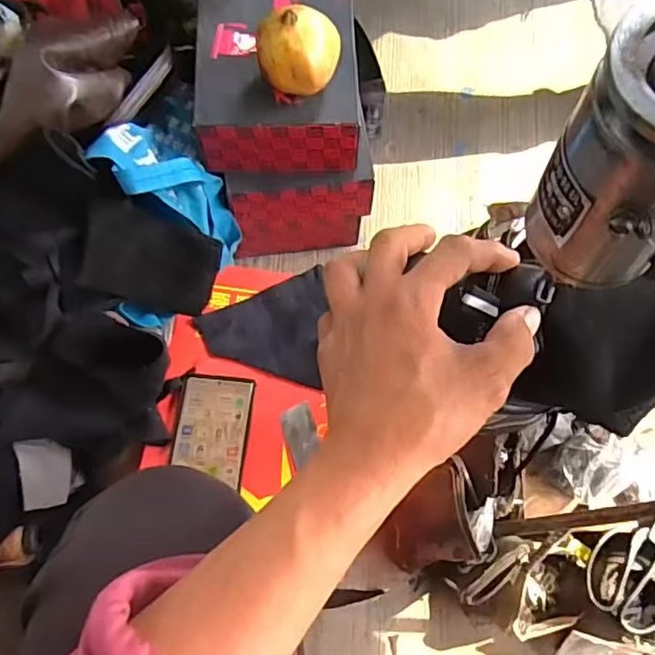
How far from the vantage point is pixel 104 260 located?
0.602 meters

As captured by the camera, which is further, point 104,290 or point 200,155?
point 200,155

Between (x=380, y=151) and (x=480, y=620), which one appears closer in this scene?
(x=480, y=620)

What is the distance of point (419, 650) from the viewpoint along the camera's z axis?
0.663 m

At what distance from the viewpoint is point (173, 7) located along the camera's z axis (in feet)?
2.780

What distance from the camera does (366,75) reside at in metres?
0.859

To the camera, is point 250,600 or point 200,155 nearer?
point 250,600

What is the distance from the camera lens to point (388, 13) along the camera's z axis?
3.116 feet

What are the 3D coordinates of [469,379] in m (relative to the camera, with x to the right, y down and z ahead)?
(0.066, 0.024, 0.276)

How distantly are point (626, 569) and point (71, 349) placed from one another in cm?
61.1

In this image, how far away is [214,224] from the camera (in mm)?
696

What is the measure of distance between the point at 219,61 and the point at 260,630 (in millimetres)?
562

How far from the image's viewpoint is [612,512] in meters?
0.547

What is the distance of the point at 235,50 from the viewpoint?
0.642m

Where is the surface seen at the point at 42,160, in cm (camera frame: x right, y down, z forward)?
(-25.8, -15.1, 57.0)

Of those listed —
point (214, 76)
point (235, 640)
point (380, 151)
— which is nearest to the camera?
point (235, 640)

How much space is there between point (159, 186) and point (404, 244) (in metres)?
0.340

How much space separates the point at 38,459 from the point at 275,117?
419 millimetres

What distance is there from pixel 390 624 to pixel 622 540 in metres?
0.274

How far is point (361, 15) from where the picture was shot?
94.8 centimetres

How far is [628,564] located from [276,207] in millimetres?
560

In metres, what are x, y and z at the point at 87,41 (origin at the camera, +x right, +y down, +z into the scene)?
(-0.228, -0.273, 0.603)

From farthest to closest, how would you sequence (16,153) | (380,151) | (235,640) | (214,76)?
(380,151) → (214,76) → (16,153) → (235,640)
